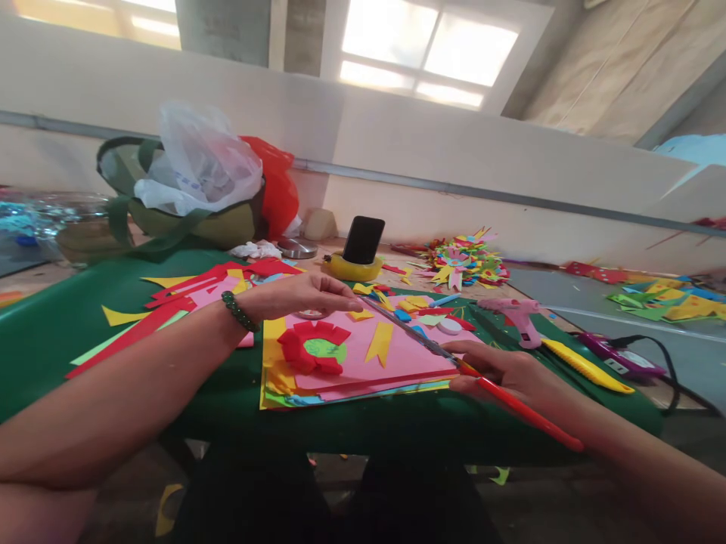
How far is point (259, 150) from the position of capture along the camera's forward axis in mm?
388

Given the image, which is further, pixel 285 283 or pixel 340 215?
pixel 340 215

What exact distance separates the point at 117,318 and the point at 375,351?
1.112 ft

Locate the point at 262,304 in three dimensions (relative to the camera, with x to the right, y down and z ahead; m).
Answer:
(-0.095, 0.040, 0.211)

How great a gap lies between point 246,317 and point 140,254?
0.302 metres

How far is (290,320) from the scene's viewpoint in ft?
1.127

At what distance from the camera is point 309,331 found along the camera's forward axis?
0.326 metres

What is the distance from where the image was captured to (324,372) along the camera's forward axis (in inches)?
10.27

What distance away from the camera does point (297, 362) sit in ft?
0.870

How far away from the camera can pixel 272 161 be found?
41.2 cm

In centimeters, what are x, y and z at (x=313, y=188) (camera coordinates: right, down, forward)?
(-14.6, -32.4, 67.9)

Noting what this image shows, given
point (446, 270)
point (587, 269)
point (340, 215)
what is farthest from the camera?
point (587, 269)

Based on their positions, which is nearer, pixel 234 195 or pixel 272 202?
pixel 234 195

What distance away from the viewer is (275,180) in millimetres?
458

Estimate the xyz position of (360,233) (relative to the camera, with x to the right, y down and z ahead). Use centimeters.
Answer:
(-0.8, -11.6, 54.4)

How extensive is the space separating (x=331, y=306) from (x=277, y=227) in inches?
19.23

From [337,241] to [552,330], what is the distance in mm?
594

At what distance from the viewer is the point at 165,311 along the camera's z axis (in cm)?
29.6

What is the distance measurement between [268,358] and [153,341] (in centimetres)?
13.1

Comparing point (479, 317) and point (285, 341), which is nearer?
point (285, 341)

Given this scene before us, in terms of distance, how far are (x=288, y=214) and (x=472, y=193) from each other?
52.1 cm

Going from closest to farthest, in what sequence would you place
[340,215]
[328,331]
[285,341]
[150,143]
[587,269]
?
[285,341] < [328,331] < [150,143] < [340,215] < [587,269]

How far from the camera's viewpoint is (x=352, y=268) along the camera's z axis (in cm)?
53.2
